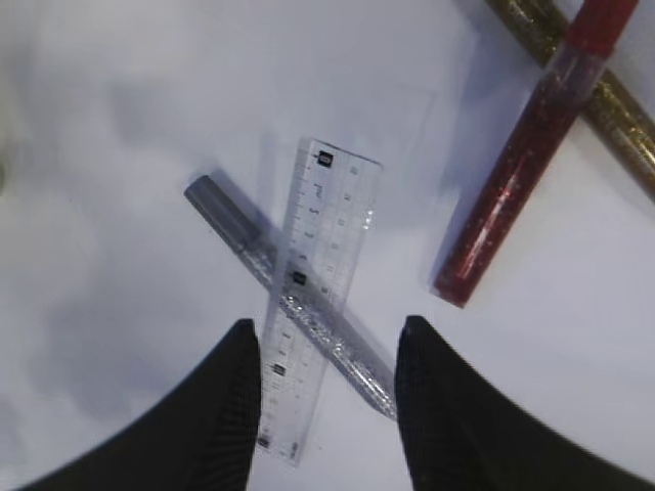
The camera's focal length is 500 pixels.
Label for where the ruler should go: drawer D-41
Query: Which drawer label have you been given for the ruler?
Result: Drawer D-41
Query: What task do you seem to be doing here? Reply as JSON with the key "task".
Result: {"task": "picking up or sorting stationery items from a white surface"}
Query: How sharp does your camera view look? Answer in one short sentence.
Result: The view is a bit soft and blurry, with little fine detail.
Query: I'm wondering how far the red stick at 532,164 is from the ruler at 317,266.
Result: approx. 94 mm
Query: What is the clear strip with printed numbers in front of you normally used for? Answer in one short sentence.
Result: It is a ruler, used for measuring lengths and drawing straight lines.
